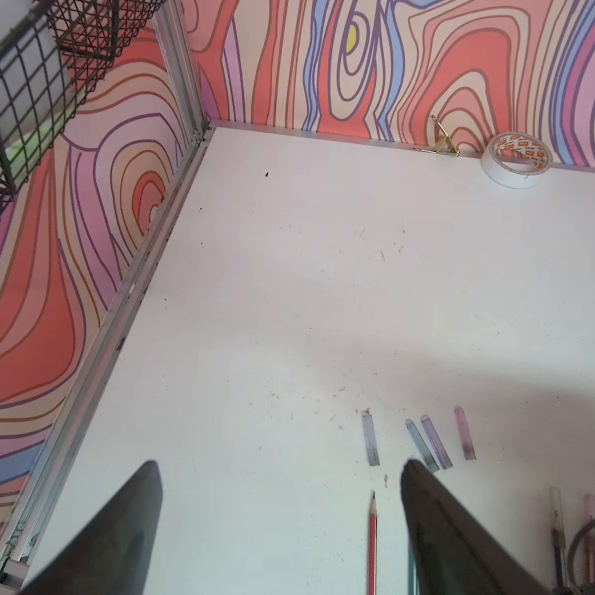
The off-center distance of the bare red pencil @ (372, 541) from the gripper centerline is 8.6 centimetres right.
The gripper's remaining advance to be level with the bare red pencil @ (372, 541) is 11.6 centimetres.
